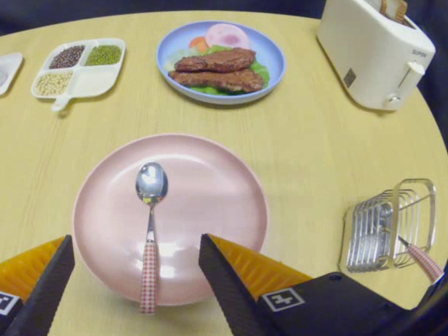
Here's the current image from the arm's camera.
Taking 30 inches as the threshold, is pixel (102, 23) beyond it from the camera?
no

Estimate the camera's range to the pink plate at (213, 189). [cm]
Its depth is about 27.7 centimetres.

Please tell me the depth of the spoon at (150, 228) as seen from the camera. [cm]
I'd estimate 24.6 centimetres.

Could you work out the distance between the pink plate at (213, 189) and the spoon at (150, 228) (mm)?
That's roughly 84 millimetres.

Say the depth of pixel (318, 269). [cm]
It's about 25.6 centimetres away.

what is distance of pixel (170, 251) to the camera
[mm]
Around 242 millimetres.

